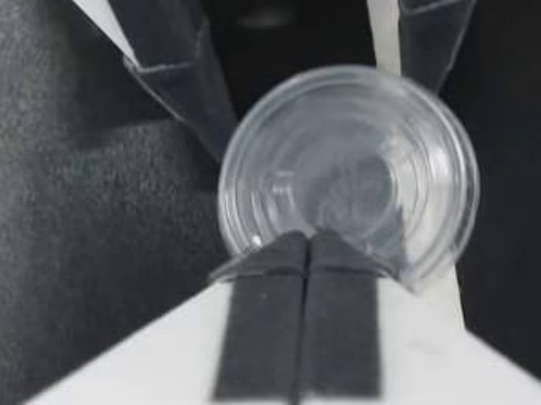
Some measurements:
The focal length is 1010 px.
which of the surface at (189, 83) and the surface at (157, 155) does the camera see from farther away

The surface at (157, 155).

which of the surface at (189, 16) and the surface at (443, 97) does the camera see from farther away

The surface at (443, 97).

please estimate depth for the surface at (488, 119)
Round it.

Around 21 centimeters.

I'd like the distance from the camera to the surface at (13, 94). Round it.

Around 23 centimeters.

what is distance of the surface at (16, 203) to the camera
Round it.

Around 23 centimeters.

Q: distance between the surface at (443, 97) and the surface at (189, 83)? Round it.

Around 6 centimeters.

How far is the surface at (157, 155) located from the surface at (488, 119)? Round it.

Around 7 centimeters.

